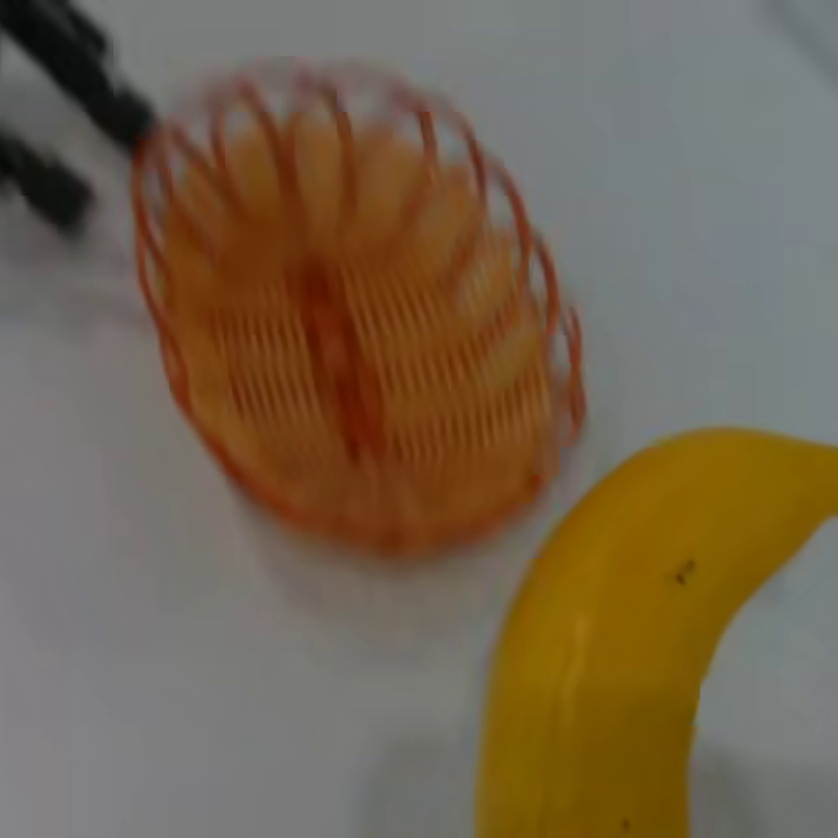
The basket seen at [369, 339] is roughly 0.141 m across.
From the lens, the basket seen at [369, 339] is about 0.352 m away.
